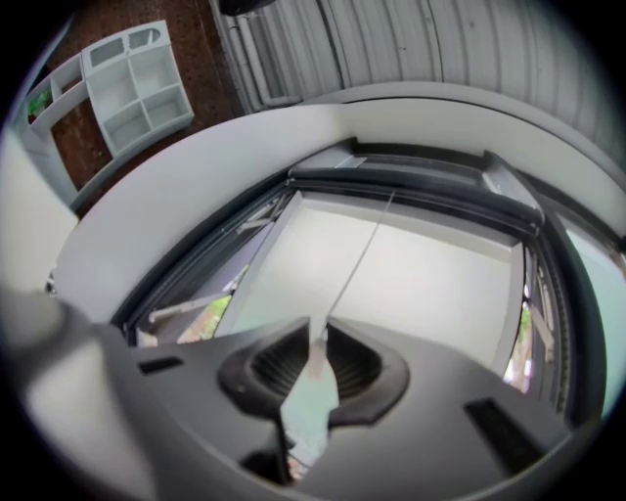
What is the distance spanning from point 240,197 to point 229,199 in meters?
0.040

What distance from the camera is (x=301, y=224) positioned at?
0.570 m

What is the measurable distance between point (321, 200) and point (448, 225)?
44.5cm

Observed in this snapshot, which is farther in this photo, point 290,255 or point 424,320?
point 290,255

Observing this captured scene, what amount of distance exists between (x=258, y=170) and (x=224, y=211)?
8.42 inches

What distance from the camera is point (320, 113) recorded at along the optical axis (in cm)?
64.7

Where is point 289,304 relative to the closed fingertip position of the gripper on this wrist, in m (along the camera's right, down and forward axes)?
(-0.078, 0.130, 0.332)

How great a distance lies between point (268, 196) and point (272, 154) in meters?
0.199

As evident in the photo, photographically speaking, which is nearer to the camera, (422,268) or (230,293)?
(422,268)

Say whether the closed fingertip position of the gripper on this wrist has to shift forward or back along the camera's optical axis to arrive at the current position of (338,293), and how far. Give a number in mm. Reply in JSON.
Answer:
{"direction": "forward", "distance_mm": 293}

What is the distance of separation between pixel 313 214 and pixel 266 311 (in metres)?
0.394

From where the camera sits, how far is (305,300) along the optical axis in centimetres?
42.5

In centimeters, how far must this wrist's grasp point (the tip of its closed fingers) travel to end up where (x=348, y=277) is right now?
32.1

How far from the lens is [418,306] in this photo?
0.996ft

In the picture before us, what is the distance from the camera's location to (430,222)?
1.192 ft

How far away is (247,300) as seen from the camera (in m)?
0.506

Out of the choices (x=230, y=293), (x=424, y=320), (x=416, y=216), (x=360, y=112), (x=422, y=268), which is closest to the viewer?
(x=424, y=320)

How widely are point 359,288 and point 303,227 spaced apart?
0.305 metres

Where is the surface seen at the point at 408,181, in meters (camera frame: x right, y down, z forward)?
(0.240, -0.169, 0.330)

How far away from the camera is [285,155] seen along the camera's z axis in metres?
0.587

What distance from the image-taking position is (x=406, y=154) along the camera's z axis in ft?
2.598

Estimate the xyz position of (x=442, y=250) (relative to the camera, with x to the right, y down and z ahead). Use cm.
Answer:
(34.4, 1.3, 33.0)

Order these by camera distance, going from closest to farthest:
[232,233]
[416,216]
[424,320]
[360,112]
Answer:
1. [424,320]
2. [416,216]
3. [232,233]
4. [360,112]

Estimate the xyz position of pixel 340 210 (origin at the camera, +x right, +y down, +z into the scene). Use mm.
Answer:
(89, -129, 525)

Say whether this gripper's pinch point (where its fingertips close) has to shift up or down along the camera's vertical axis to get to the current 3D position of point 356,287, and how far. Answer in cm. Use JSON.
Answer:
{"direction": "down", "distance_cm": 5.9}

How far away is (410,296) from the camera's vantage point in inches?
12.70

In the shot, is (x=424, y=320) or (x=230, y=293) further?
(x=230, y=293)
